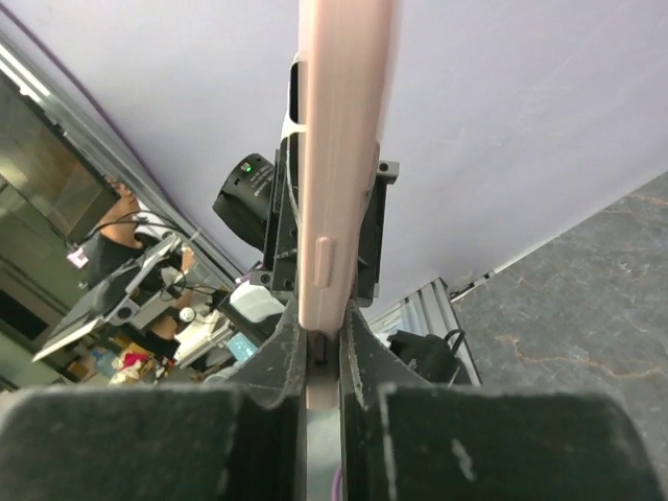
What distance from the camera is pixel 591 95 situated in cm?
60.0

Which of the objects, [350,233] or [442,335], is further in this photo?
[442,335]

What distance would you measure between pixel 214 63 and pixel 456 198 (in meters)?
0.446

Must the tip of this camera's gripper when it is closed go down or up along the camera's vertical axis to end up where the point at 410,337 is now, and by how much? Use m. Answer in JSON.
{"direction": "down", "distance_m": 0.077}

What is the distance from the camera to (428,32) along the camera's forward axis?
1.886ft

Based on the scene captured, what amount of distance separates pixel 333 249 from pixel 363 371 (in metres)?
0.026

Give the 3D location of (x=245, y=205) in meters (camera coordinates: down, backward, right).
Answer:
(-0.037, -0.324, -0.069)

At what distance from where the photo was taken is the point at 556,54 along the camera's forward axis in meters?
0.578

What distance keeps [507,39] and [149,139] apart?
1.925 ft

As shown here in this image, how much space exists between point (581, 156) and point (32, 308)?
15.031 feet

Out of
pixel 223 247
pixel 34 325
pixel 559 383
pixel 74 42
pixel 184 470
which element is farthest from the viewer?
pixel 34 325

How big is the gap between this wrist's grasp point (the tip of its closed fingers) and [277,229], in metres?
0.125

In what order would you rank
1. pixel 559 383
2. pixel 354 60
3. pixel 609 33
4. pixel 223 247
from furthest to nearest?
pixel 223 247, pixel 609 33, pixel 559 383, pixel 354 60

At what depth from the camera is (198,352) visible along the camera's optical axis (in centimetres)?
134.4

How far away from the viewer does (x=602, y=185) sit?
0.658 meters

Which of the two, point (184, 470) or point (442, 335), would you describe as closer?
point (184, 470)

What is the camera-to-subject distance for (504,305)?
0.608m

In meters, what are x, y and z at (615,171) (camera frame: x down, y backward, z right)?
(-0.129, -0.650, 0.456)

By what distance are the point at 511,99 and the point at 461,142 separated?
0.093 meters

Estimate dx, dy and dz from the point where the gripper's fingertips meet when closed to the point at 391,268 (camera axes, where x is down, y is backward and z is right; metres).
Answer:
(0.011, -0.611, 0.113)

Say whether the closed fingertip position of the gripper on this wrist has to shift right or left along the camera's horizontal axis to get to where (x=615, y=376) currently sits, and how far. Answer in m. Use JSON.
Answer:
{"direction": "right", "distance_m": 0.300}

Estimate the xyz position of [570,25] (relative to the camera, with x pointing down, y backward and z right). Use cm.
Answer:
(-31.4, -56.1, 33.1)

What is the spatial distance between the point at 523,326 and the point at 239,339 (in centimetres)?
50.4

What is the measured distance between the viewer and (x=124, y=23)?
1.997ft

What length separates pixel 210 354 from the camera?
4.485ft

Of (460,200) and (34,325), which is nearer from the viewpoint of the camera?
(460,200)

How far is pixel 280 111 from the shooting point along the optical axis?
656mm
